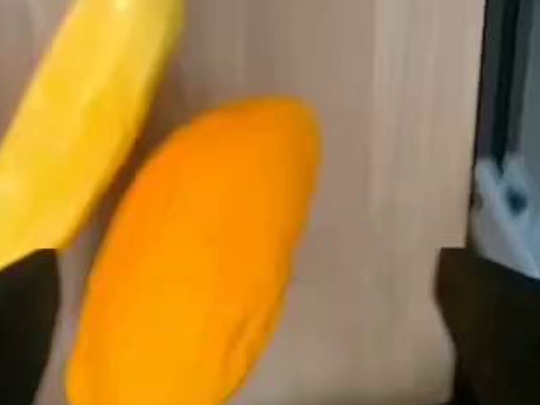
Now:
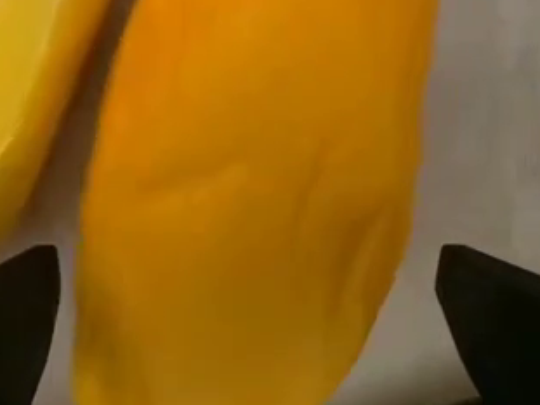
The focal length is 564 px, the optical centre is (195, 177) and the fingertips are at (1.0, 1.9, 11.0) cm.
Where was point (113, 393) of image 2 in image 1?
[93, 386]
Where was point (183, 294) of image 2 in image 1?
[142, 337]
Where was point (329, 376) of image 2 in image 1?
[216, 401]
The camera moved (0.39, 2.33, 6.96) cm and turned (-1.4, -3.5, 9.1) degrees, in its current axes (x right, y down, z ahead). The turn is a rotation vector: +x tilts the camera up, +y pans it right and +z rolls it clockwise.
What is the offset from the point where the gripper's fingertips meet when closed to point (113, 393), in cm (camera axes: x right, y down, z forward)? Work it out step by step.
In image 1: (93, 386)
Lens distortion: small
With the camera's turn undone = (93, 386) rotated by (1.4, 3.5, -9.1) degrees = (161, 380)
Disparity in x = 161 − 113 = 48 px
Pixels from centre = 161 − 195 = -34 px
Depth = (focal length × move right − pixels from centre × move ahead) / disparity = (564 × 0.39 − (-34) × 6.96) / 48 = (219.96 − (-236.64)) / 48 = 456.6 / 48 = 9.5 cm
Right of the camera = (x − centre x) × depth / focal length = (113 − 195) × 9.5 / 564 = -1.4 cm
Down from the camera = (y − centre y) × depth / focal length = (393 − 177) × 9.5 / 564 = 3.6 cm
Offset = (right, down, depth) − fingertips = (-1.4, 3.6, 9.5) − (1.0, 1.9, 11.0) = (-2.4, 1.7, -1.5) cm
Is that point where the fingertips would close? maybe
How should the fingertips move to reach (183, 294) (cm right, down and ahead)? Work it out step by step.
In image 1: (142, 337)
Lens distortion: small
With the camera's turn undone = (142, 337) rotated by (1.4, 3.5, -9.1) degrees = (201, 325)
Disparity in y = 325 − 294 = 31 px
Pixels from centre = 325 − 177 = 148 px
Depth = (focal length × move down − pixels from centre × move ahead) / disparity = (564 × 2.33 − 148 × 6.96) / 31 = (1314.12 − 1030.08) / 31 = 284.04 / 31 = 9.2 cm
Right of the camera = (x − centre x) × depth / focal length = (183 − 195) × 9.2 / 564 = -0.2 cm
Down from the camera = (y − centre y) × depth / focal length = (294 − 177) × 9.2 / 564 = 1.9 cm
Offset = (right, down, depth) − fingertips = (-0.2, 1.9, 9.2) − (1.0, 1.9, 11.0) = (-1.2, 0.0, -1.8) cm
Is that point where the fingertips would close? yes
